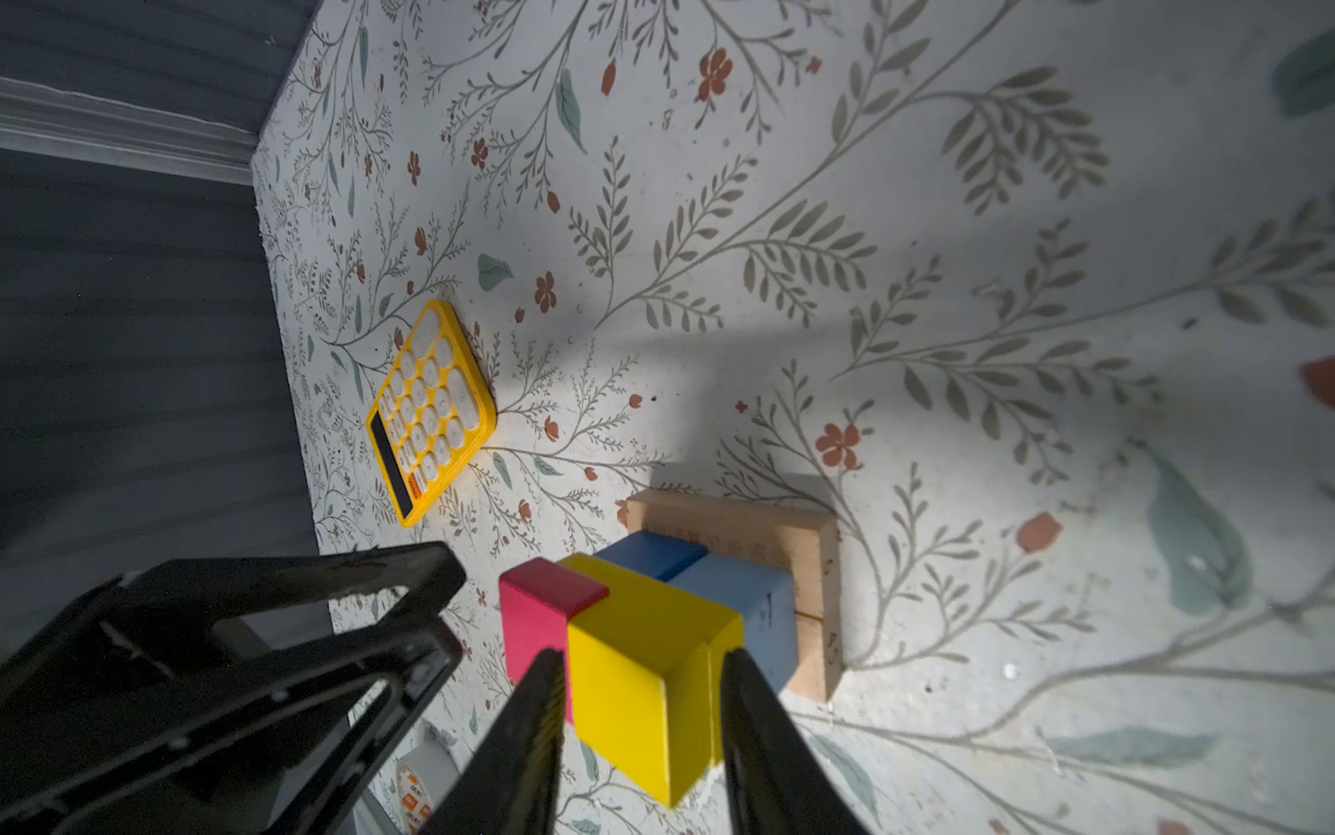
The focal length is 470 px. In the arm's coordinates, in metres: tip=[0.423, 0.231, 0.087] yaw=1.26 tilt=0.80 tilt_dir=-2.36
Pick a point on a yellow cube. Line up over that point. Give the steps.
Yellow cube: pixel (644, 672)
Going straight down, the gripper lands at: (658, 659)
Gap right in the image ≈ 0.001 m
Gap up in the image ≈ -0.001 m
Image right, in the arm's axes = (cos(yaw), sin(yaw)) = (cos(1.26), sin(1.26)) = (0.306, 0.952)
Image up, in the arm's axes = (-sin(yaw), cos(yaw)) = (-0.952, 0.306)
Move = gap right * image right + gap up * image up = 0.001 * (0.306, 0.952) + (-0.001) * (-0.952, 0.306) = (0.001, 0.001) m
Target = tip + move = (0.423, 0.231) + (0.001, 0.001) = (0.424, 0.232) m
Distance to move = sqrt(0.001^2 + 0.001^2) = 0.001 m
Lined up already (within 0.02 m)? 0.001 < 0.02, so yes
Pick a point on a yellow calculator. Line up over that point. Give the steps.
Yellow calculator: pixel (432, 412)
Going straight down, the gripper lands at: (658, 659)
Gap right in the image ≈ -0.221 m
Gap up in the image ≈ 0.022 m
Image right, in the arm's axes = (cos(yaw), sin(yaw)) = (cos(1.26), sin(1.26)) = (0.306, 0.952)
Image up, in the arm's axes = (-sin(yaw), cos(yaw)) = (-0.952, 0.306)
Move = gap right * image right + gap up * image up = -0.221 * (0.306, 0.952) + 0.022 * (-0.952, 0.306) = (-0.089, -0.204) m
Target = tip + move = (0.423, 0.231) + (-0.089, -0.204) = (0.334, 0.027) m
Distance to move = sqrt((-0.089)^2 + (-0.204)^2) = 0.223 m
Lined up already (within 0.02 m)? 0.223 >= 0.02, so no
